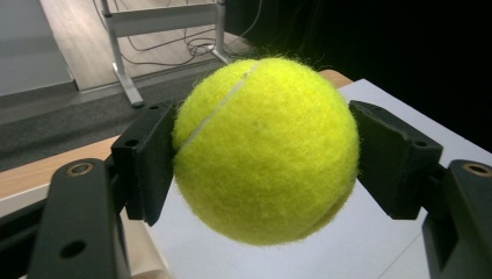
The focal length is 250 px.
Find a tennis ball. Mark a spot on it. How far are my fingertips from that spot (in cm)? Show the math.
Where the fingertips would meet: at (256, 128), depth ≈ 10.8 cm
Tennis ball: at (265, 136), depth ≈ 7.9 cm
Ahead = object depth - fingertip depth = 7.9 - 10.8 = -2.9 cm
Right of the fingertips ≈ 0.1 cm
Down from the fingertips ≈ 0.4 cm
Straight-line distance = √(ahead² + right² + down²) = √((-2.9)² + 0.1² + 0.4²) = 2.9 cm
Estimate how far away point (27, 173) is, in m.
0.35
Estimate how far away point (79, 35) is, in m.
2.12
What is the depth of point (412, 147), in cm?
7.6
